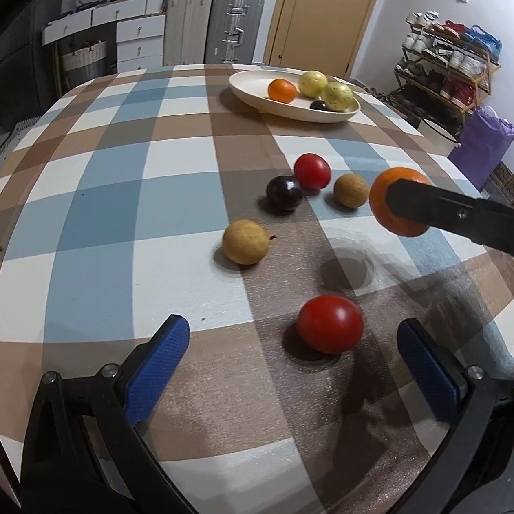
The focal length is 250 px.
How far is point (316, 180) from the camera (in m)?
0.191
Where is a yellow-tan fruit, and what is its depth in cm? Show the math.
Location: (246, 241)
Endpoints: (225, 230), (265, 255)
Apparent span = sqrt((265 - 225)^2 + (255 - 230)^2) = 47 px
Real span ≈ 2.7 cm
Depth = focal length * real span / apparent span = 250 * 2.7 / 47 = 14.4 cm
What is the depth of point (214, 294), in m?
0.133
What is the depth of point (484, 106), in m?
1.026
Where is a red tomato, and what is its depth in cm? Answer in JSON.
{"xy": [329, 323], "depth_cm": 10.9}
